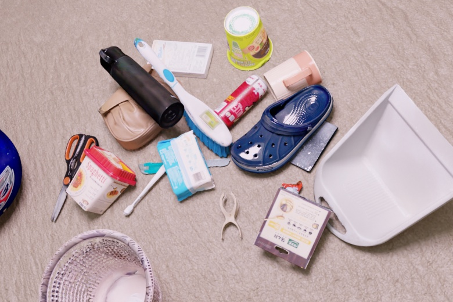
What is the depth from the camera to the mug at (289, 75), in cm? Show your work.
Opposite edges: (269, 89), (318, 66)
Physical span across the line of sight ≈ 11.7 cm
Span in the image = √((318 - 269)² + (89 - 66)²) = 54 px
Focal length ≈ 530 px
Distance from the camera = focal length × physical span / span in the image = 530 × 11.7 / 54 = 114.8 cm
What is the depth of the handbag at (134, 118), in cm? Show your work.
Opposite edges: (111, 135), (168, 86)
Physical span across the line of sight ≈ 17.6 cm
Span in the image = √((168 - 111)² + (135 - 86)²) = 75 px
Distance from the camera = focal length × physical span / span in the image = 530 × 17.6 / 75 = 124.4 cm
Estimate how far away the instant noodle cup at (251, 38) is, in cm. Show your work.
Opposite edges: (248, 6), (248, 70)
Physical span across the line of sight ≈ 14.9 cm
Span in the image = 70 - 6 = 64 px
Distance from the camera = focal length × physical span / span in the image = 530 × 14.9 / 64 = 123.4 cm
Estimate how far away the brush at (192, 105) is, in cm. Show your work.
Opposite edges: (134, 43), (229, 150)
Physical span across the line of sight ≈ 31.7 cm
Span in the image = √((229 - 134)² + (150 - 43)²) = 143 px
Distance from the camera = focal length × physical span / span in the image = 530 × 31.7 / 143 = 117.5 cm
